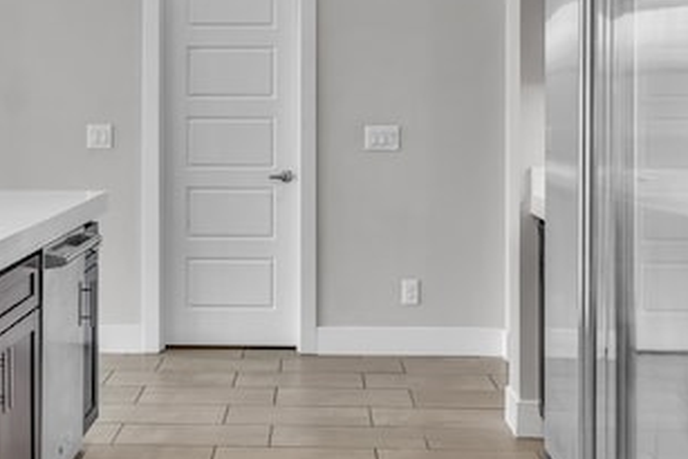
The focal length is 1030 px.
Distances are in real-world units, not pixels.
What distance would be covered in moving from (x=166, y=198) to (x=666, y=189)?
3443 mm

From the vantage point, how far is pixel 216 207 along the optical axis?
203 inches

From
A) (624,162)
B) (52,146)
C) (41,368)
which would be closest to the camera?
(624,162)

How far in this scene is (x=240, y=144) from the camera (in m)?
5.11

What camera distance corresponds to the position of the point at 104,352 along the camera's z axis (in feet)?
16.7

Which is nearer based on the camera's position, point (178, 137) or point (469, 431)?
point (469, 431)

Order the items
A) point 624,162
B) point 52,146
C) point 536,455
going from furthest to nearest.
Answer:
point 52,146
point 536,455
point 624,162

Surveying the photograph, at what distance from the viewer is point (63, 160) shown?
4.98m

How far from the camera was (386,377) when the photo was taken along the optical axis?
4.73 m

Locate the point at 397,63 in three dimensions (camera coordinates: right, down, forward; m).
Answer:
(0.26, -0.80, 4.97)

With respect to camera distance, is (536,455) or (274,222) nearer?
(536,455)

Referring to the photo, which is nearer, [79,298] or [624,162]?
[624,162]

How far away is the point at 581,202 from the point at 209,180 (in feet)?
9.59

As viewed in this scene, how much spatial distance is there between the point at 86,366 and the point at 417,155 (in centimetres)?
214

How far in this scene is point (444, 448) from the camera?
12.4 ft

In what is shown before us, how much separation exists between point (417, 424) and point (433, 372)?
79cm

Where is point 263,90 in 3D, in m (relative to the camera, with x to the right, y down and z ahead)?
(-0.40, -0.69, 5.09)

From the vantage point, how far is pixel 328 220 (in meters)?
5.05

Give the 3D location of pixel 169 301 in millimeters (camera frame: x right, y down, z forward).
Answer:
(-877, 358, 5172)

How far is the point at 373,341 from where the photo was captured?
512 cm

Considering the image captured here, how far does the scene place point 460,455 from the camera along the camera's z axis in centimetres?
370

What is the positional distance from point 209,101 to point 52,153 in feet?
2.67

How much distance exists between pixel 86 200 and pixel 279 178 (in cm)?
176
